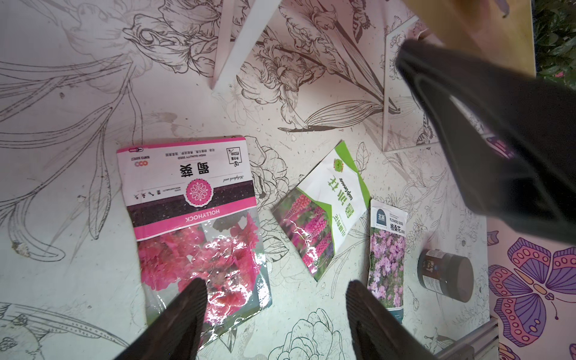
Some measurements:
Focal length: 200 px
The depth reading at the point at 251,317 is 21 cm.
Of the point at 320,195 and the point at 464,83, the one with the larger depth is the point at 320,195.
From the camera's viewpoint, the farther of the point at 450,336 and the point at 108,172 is the point at 450,336.
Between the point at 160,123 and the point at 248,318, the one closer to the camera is the point at 160,123.
